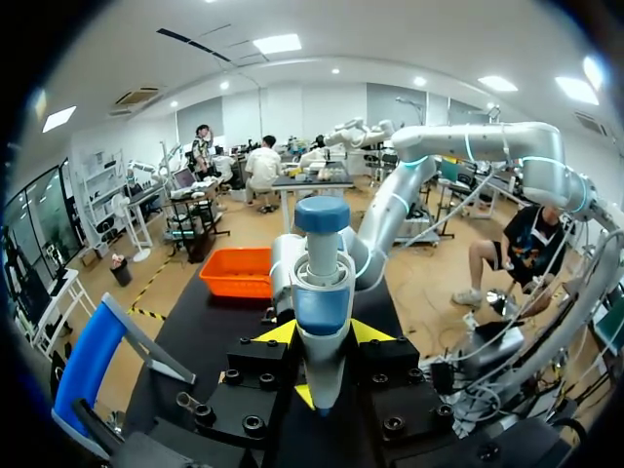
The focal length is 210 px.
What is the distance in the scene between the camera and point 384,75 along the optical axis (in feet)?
10.17

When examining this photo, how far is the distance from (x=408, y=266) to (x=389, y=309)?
1501 mm

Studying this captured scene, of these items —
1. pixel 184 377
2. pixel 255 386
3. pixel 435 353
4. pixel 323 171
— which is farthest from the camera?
pixel 323 171

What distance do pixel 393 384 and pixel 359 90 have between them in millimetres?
5520

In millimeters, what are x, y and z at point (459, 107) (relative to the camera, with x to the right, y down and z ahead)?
(3827, -3808, 3870)

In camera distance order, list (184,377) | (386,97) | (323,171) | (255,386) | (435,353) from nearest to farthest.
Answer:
(255,386) < (184,377) < (435,353) < (323,171) < (386,97)

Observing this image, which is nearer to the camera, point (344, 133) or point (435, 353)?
point (435, 353)

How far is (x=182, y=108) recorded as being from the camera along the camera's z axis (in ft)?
12.88

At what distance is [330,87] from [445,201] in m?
3.69

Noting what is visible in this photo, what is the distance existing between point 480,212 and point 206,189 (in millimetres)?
4439

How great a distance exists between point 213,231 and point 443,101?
20.549 feet

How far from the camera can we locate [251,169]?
2.87 m

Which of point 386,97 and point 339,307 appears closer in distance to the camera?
point 339,307

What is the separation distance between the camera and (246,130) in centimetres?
451.1

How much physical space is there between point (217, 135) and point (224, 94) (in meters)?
1.17

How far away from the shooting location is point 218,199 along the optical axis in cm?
385.0

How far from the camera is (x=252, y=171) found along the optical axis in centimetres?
286.0

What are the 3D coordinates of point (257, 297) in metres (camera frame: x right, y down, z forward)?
(-0.194, 0.162, 0.589)

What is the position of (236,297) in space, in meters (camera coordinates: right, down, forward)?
(-0.264, 0.166, 0.585)

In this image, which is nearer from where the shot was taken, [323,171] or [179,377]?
[179,377]

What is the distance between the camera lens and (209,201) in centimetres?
235.2

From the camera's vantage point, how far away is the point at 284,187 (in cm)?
168.7

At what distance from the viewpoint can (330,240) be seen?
2.90 inches
